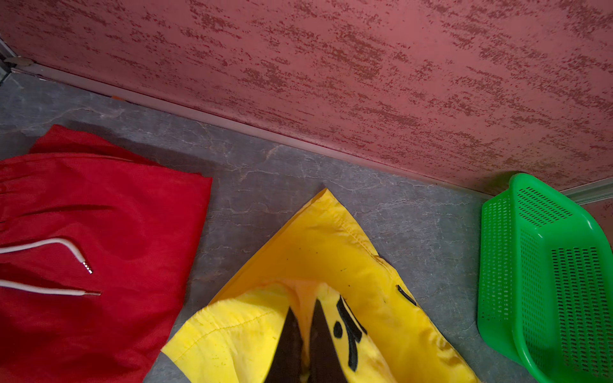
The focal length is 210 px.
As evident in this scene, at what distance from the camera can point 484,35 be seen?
0.25 meters

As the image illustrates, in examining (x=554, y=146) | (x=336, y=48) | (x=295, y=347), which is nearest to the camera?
(x=295, y=347)

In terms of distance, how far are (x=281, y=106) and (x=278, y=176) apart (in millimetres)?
120

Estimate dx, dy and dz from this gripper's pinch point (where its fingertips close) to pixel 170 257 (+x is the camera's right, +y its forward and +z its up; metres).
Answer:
(-0.180, 0.198, -0.035)

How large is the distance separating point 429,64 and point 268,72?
23.1cm

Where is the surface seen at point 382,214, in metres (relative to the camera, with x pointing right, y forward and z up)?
(0.165, 0.453, -0.049)

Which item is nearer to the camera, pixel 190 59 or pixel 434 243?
pixel 190 59

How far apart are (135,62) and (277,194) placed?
0.31m

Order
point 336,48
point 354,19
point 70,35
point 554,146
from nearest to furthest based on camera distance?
point 354,19, point 336,48, point 70,35, point 554,146

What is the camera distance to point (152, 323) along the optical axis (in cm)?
27.5

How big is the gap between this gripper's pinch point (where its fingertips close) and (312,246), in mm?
287

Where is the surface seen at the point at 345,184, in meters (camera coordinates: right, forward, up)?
(0.087, 0.452, 0.010)

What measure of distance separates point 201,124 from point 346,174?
0.990 feet

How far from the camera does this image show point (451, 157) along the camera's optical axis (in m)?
0.47

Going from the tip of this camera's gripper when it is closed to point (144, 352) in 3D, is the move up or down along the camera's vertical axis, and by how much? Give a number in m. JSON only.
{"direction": "down", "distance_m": 0.131}

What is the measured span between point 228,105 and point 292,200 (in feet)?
0.69

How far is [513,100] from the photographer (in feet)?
1.06

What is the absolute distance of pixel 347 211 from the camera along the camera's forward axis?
420mm

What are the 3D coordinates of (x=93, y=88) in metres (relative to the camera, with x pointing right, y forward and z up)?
(-0.369, 0.377, 0.166)

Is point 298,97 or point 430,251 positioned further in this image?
point 430,251

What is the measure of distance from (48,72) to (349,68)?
50.7 centimetres

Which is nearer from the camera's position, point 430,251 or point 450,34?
point 450,34

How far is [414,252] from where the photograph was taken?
1.456ft

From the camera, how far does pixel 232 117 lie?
0.44m

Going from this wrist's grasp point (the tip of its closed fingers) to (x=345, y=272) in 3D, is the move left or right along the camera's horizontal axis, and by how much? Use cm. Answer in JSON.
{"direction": "right", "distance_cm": 7.3}

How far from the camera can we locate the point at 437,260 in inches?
17.83

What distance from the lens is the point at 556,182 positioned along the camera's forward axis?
0.50m
